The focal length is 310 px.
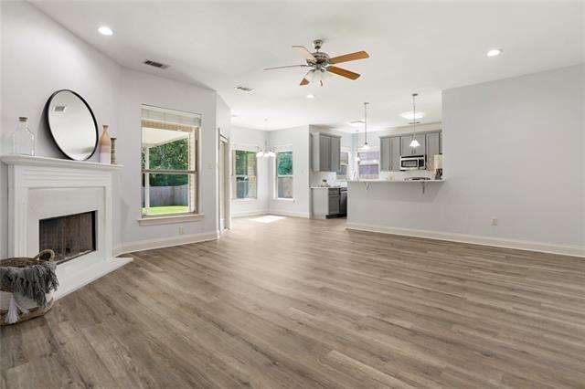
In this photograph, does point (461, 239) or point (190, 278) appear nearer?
point (190, 278)

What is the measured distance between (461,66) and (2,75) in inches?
214

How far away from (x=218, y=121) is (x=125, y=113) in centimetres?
189

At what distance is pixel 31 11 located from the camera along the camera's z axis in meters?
3.00

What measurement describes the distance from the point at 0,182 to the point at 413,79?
5.46m

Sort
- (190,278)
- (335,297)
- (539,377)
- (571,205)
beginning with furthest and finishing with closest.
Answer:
(571,205) → (190,278) → (335,297) → (539,377)

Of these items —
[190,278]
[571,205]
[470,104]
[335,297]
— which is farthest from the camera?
[470,104]

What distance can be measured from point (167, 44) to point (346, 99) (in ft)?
12.3

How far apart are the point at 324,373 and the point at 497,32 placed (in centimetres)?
401

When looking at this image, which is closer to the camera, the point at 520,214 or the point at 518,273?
the point at 518,273

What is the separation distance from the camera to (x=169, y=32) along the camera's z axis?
3.52 m

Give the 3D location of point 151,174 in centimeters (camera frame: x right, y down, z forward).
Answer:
(-238, -33, 520)

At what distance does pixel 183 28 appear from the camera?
3441 millimetres

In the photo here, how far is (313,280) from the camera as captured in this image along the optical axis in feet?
11.0

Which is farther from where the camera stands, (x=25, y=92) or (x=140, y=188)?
(x=140, y=188)

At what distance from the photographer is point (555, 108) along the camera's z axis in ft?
15.3

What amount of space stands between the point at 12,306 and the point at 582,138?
690cm

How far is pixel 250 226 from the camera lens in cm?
739

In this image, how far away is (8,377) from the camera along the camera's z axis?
1.70 m

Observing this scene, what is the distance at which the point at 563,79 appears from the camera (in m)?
4.59

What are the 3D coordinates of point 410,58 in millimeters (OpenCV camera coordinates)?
(1639, -1879, 4266)

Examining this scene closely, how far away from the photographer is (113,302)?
274 centimetres

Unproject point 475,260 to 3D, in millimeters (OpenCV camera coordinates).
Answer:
(2486, 899, 4180)
